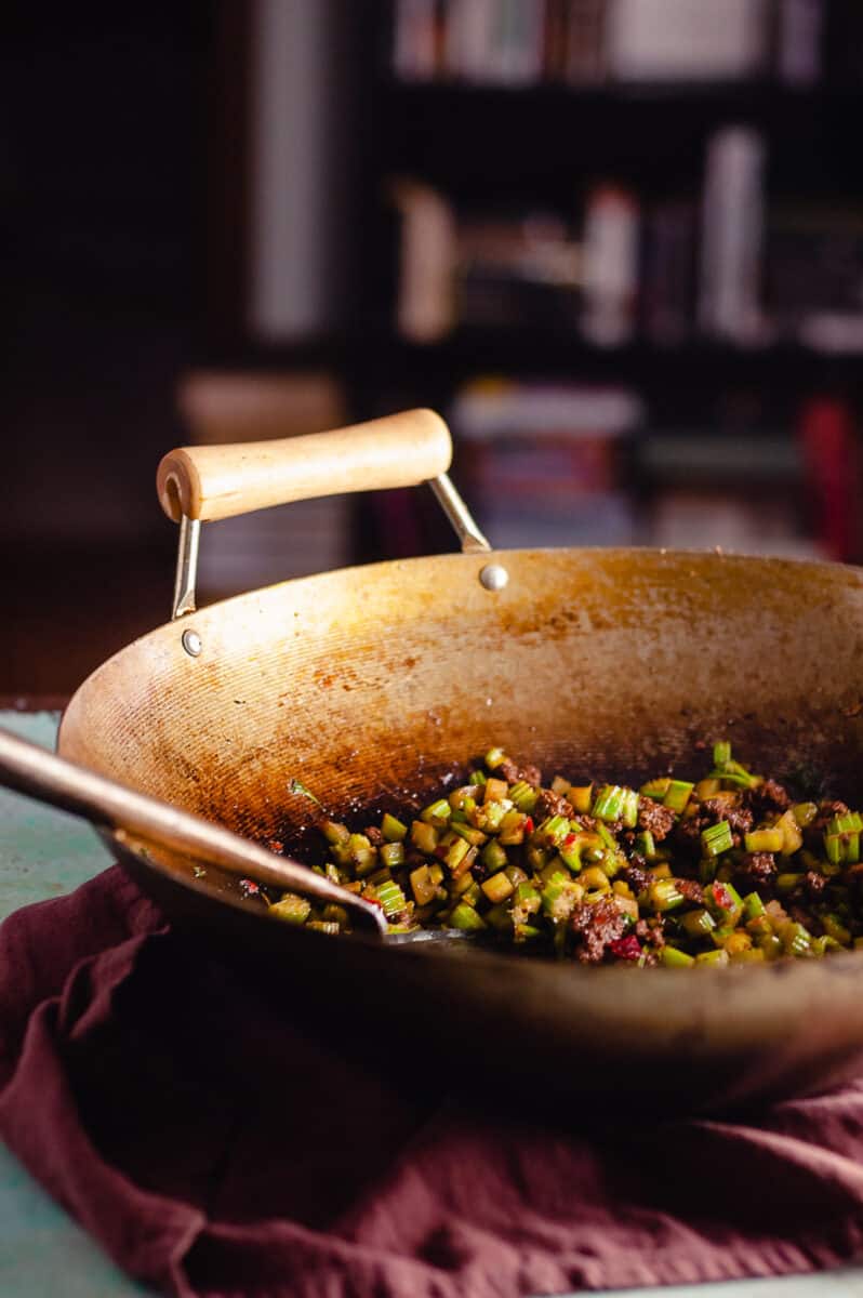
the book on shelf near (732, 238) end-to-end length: 23 cm
